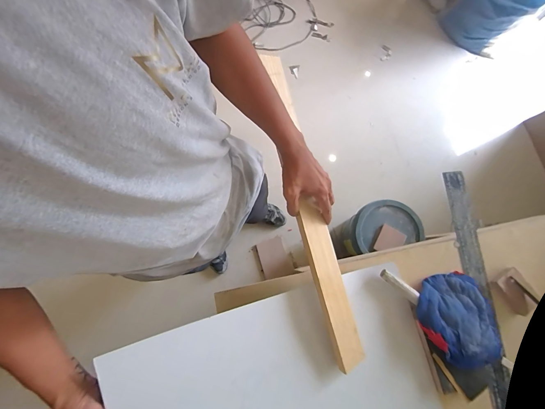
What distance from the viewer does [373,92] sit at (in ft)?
5.042

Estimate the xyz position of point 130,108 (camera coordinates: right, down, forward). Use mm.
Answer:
(-102, -69, 183)

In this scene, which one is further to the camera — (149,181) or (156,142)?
(149,181)

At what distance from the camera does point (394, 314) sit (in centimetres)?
57.8

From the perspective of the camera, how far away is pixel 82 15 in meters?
0.141

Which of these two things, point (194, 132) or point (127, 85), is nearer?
point (127, 85)

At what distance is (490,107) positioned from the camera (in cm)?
174.0

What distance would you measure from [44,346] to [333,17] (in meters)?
1.939

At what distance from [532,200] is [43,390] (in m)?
2.149

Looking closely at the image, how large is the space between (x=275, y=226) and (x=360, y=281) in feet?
2.667

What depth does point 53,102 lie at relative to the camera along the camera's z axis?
144 mm

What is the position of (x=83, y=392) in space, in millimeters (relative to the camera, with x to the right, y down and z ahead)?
(-294, 293, 399)

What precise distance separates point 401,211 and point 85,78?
1.173m

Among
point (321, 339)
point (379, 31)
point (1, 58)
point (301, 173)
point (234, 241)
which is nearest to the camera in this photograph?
point (1, 58)

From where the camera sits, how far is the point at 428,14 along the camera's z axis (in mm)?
1596

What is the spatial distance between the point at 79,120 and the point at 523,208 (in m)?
2.057

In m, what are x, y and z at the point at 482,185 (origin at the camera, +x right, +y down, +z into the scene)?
(1.305, -0.119, 1.591)

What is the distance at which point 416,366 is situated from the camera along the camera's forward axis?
55.8cm

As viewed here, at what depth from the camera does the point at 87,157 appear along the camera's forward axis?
18.0 cm

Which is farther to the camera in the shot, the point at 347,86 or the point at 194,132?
the point at 347,86

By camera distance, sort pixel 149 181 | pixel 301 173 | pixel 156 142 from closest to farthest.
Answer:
1. pixel 156 142
2. pixel 149 181
3. pixel 301 173

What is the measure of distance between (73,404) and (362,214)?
1.015 m

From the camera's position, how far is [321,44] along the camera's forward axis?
1.587m
